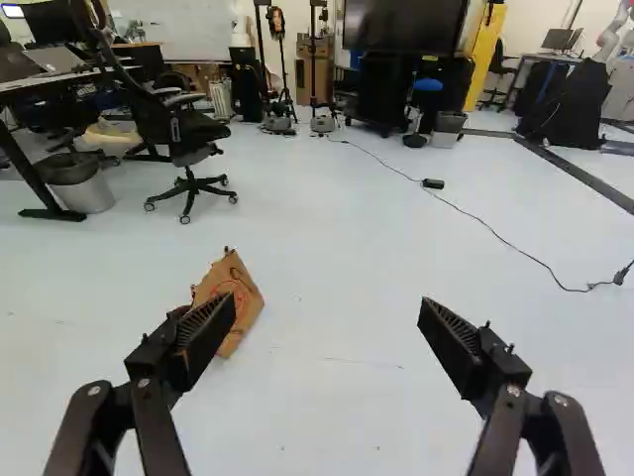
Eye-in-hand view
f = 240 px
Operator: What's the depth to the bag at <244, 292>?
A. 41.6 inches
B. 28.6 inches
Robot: A. 41.6 inches
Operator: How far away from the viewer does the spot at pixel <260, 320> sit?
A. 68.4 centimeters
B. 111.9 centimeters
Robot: B. 111.9 centimeters
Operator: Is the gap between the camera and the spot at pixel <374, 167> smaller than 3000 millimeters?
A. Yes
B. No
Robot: A. Yes
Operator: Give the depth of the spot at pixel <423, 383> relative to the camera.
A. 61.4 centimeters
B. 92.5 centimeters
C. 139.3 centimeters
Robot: B. 92.5 centimeters
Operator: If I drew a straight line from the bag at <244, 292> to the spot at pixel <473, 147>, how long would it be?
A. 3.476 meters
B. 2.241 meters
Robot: A. 3.476 meters
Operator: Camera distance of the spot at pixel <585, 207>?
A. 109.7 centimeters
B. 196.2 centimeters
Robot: B. 196.2 centimeters
